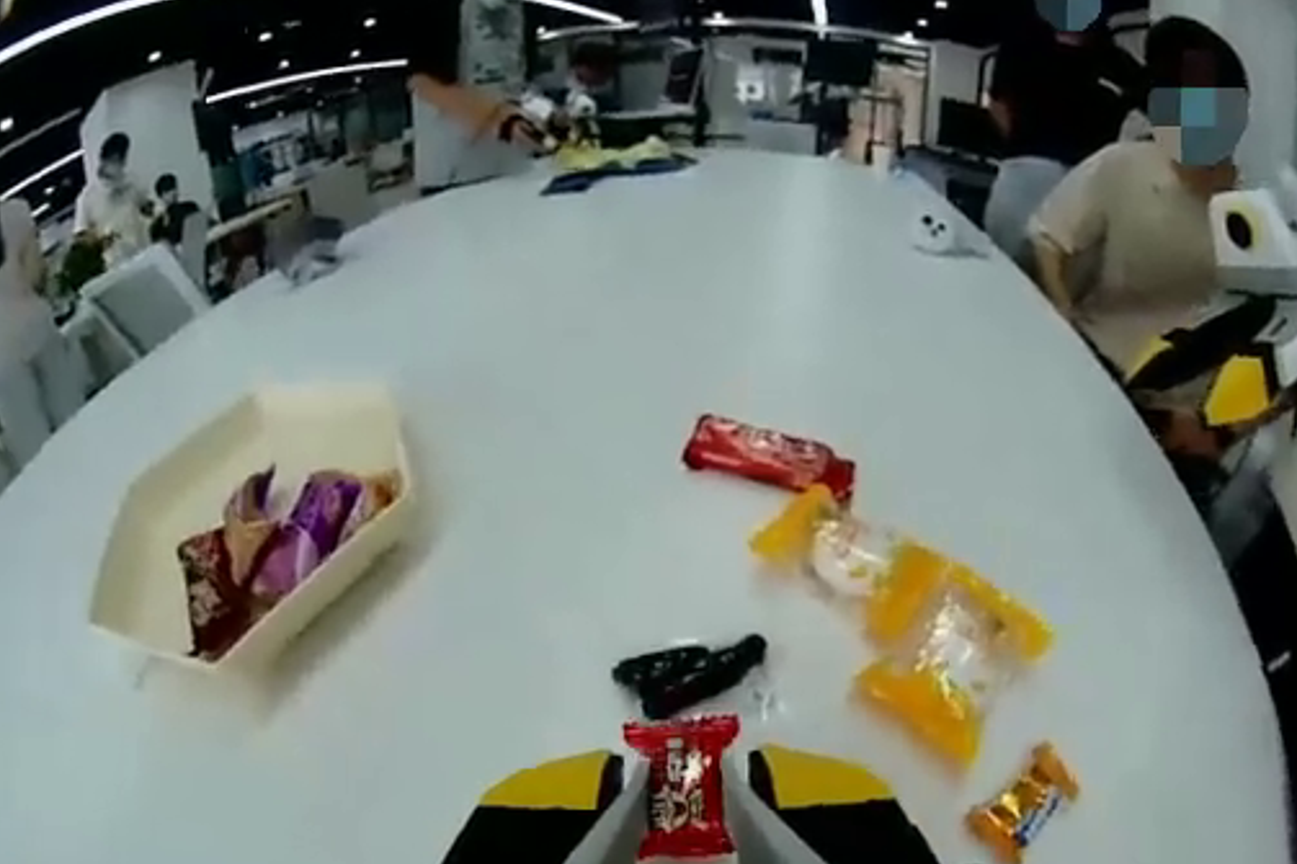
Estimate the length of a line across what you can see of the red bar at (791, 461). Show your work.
Real span: about 8.2 cm
Edge pixels: (690, 439), (854, 476)
Span in the image = sqrt((854 - 690)^2 + (476 - 439)^2) = 168 px
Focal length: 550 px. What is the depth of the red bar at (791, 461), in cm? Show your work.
Depth = focal length * real span / span in the image = 550 * 8.2 / 168 = 26.8 cm
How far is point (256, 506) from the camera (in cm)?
21.1
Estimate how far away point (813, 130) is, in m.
3.80
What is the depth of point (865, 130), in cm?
425.3
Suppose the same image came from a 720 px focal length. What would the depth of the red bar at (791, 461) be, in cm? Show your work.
Depth = focal length * real span / span in the image = 720 * 8.2 / 168 = 35.1 cm
